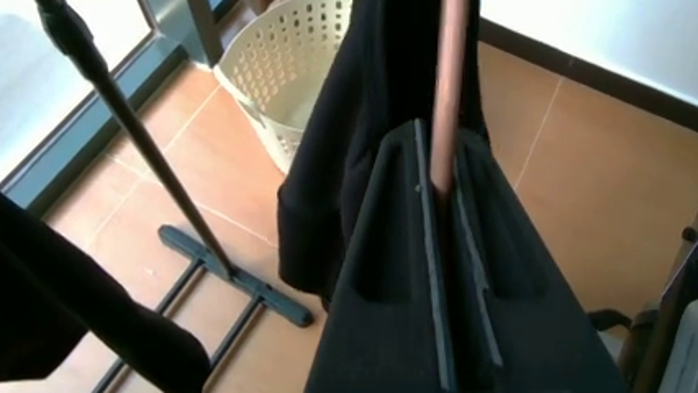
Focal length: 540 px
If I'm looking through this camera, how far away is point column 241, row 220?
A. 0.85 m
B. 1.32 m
B. 1.32 m
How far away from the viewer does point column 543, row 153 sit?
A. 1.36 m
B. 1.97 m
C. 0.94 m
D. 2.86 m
A. 1.36 m
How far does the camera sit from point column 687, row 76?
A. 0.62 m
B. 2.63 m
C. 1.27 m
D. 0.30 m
C. 1.27 m
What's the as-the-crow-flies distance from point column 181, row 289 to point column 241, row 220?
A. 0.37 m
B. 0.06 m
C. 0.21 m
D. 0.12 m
C. 0.21 m
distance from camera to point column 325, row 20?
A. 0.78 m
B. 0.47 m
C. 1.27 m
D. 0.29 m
C. 1.27 m
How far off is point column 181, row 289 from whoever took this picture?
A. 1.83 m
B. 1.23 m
B. 1.23 m
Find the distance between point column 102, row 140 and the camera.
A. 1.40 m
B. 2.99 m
A. 1.40 m
